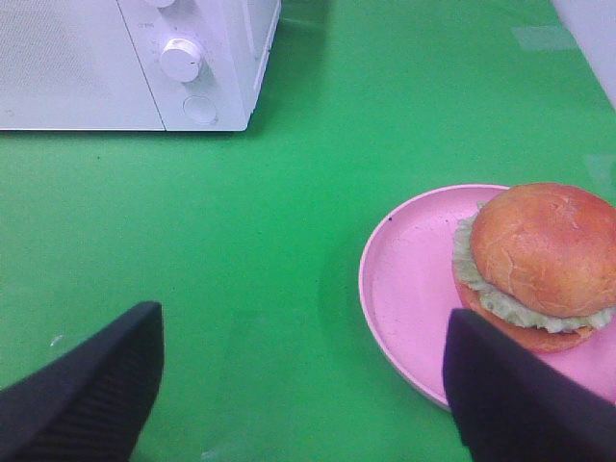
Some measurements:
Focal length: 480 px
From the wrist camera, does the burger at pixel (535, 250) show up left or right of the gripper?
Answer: right
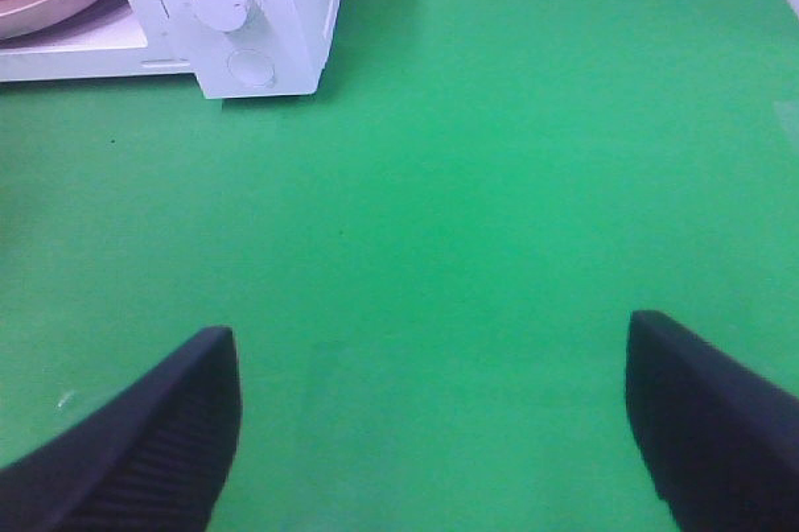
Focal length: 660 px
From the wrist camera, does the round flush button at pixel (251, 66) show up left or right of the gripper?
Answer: left
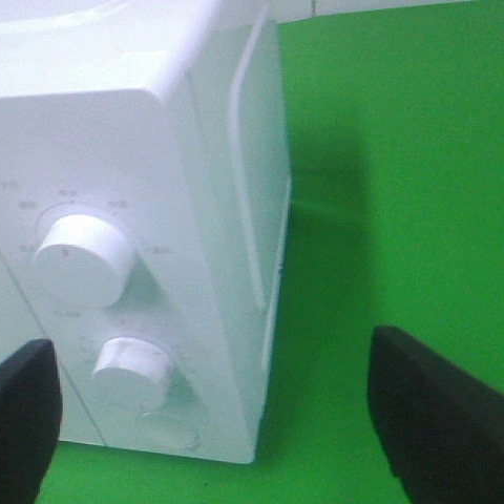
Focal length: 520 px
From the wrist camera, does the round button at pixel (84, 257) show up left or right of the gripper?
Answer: left
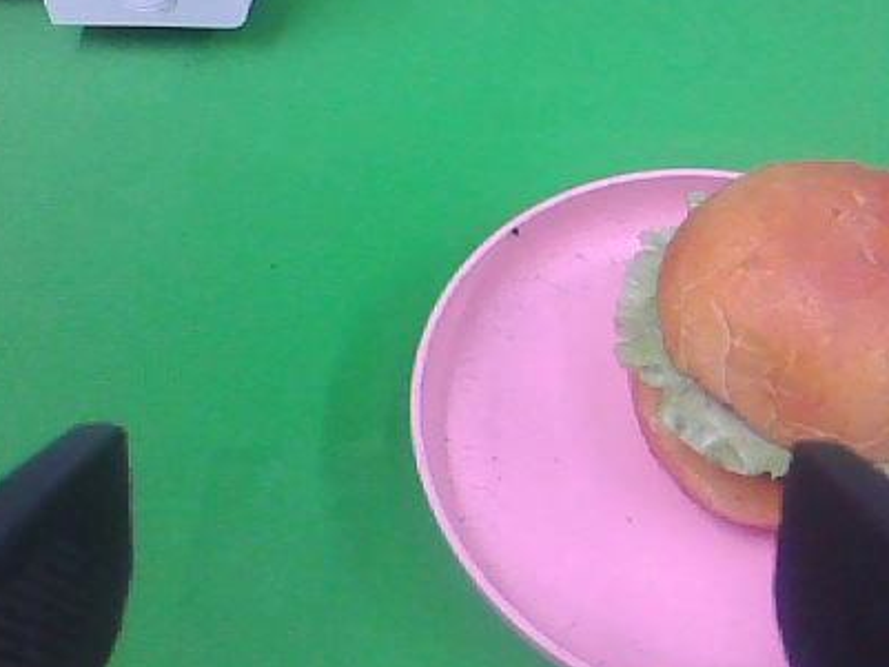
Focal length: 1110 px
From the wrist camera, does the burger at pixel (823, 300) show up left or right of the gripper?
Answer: right
